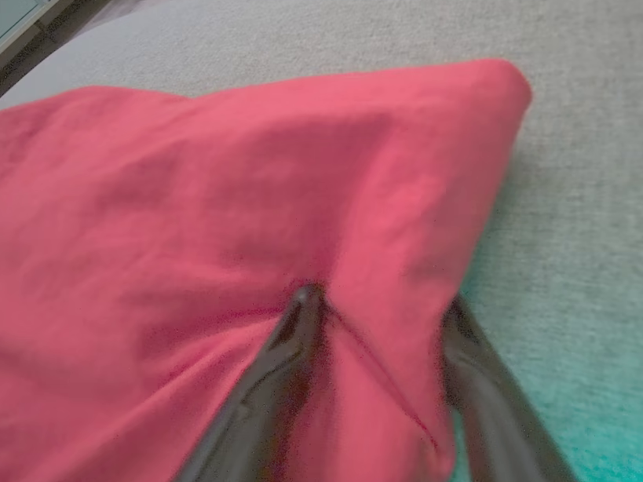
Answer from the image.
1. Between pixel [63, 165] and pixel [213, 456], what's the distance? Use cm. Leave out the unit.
12.7
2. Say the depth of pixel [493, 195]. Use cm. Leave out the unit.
8.9
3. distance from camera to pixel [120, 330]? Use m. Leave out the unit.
0.104
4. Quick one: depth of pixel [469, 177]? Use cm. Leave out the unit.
8.6
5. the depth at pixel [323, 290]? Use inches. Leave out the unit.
3.8
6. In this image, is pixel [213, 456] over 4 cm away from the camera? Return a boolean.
true
